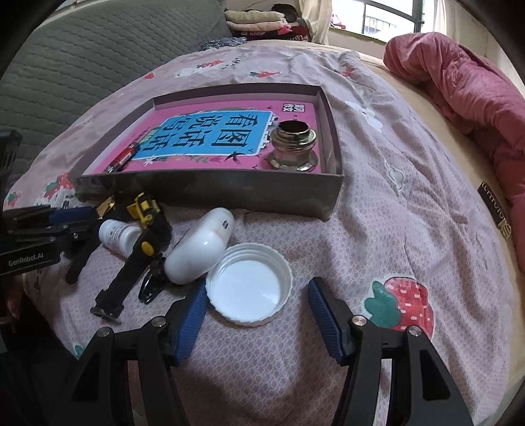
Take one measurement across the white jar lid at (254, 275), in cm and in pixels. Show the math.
Real size ~ 5.0 cm
Endpoints: (224, 318), (274, 249)
Apparent size = sqrt((274 - 224)**2 + (318 - 249)**2) = 85 px
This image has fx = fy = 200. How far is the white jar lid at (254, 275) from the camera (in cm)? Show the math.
Distance from the camera = focal length * real size / apparent size = 200 * 5.0 / 85 = 11.8 cm
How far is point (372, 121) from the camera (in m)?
0.25
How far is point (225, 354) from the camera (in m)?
0.10
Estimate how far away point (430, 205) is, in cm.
14.9
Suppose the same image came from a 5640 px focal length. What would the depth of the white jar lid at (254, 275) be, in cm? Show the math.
Distance from the camera = focal length * real size / apparent size = 5640 * 5.0 / 85 = 331.8 cm
